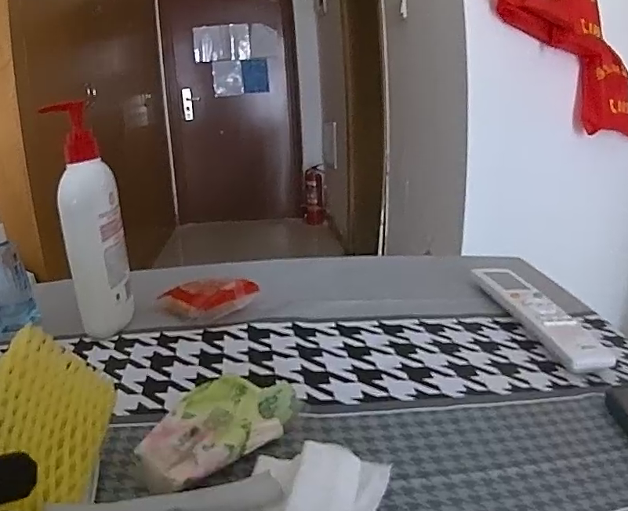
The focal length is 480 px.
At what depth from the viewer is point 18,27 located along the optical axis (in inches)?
45.54

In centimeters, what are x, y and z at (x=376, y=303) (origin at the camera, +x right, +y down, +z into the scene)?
(5.6, 4.1, 42.8)

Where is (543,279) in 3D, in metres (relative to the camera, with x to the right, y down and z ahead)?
(0.263, 0.013, 0.508)

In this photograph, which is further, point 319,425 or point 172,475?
point 319,425

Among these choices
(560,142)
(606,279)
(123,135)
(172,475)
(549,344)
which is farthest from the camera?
(123,135)

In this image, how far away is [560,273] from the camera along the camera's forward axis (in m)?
1.411

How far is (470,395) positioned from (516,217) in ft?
3.882

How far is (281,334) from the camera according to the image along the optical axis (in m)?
0.365

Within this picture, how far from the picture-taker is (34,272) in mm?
1328

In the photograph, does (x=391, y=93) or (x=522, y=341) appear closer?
(x=522, y=341)

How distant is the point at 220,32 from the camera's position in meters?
3.415

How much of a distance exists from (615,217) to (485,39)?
69.3cm

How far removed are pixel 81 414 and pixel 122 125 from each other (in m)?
2.444

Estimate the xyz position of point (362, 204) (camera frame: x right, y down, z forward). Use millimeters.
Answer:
(288, -306, 2828)

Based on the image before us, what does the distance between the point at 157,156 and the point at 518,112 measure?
2556mm

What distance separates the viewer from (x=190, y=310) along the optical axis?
38.4cm

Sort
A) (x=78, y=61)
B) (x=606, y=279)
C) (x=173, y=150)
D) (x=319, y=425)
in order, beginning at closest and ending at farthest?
1. (x=319, y=425)
2. (x=606, y=279)
3. (x=78, y=61)
4. (x=173, y=150)

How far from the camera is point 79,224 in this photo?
333mm

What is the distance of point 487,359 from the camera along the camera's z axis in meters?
0.335

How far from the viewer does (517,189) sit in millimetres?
1318

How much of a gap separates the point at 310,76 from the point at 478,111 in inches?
102.47

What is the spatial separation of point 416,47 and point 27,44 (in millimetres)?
1252
